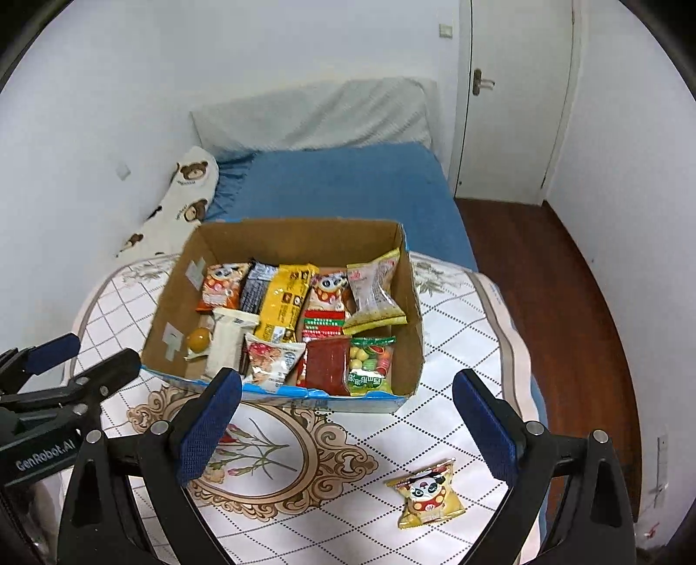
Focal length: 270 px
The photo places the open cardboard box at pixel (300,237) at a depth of forty-one centimetres.
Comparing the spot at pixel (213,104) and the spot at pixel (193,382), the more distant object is the spot at pixel (213,104).
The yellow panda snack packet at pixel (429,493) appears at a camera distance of twenty-five centimetres.
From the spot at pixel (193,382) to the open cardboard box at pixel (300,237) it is twenty-six centimetres.
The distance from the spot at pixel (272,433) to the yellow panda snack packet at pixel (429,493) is twenty-two centimetres.
